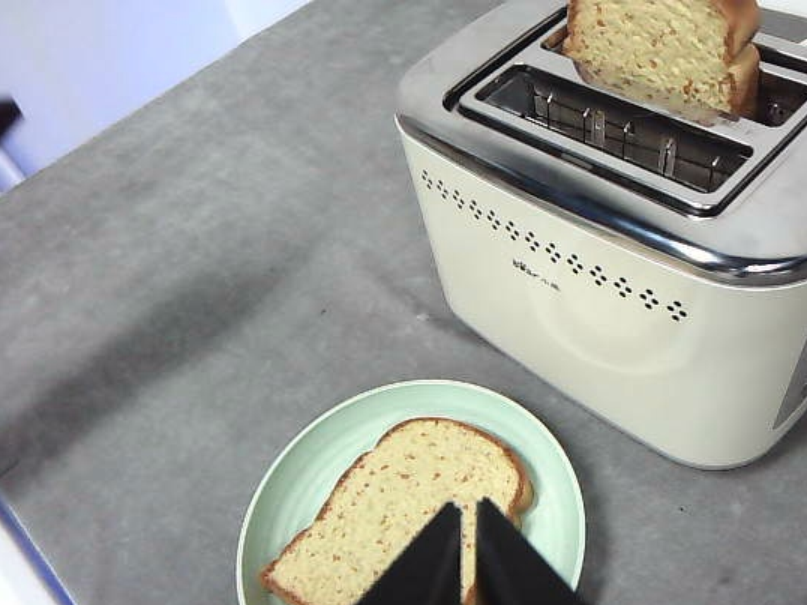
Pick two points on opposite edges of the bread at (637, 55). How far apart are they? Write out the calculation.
Physical size ≈ 10.1 cm
Endpoints: (566, 54), (757, 58)
Size in pixels = √((757 − 566)² + (58 − 54)²) = 191 px
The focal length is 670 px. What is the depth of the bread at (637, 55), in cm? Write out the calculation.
Distance = focal length × physical size ÷ size in pixels = 670 × 10.1 ÷ 191 = 35.4 cm
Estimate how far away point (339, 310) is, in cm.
53.0
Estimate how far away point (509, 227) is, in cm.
34.5
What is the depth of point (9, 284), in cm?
61.4
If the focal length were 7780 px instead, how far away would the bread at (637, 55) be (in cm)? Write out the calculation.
Distance = focal length × physical size ÷ size in pixels = 7780 × 10.1 ÷ 191 = 411.4 cm
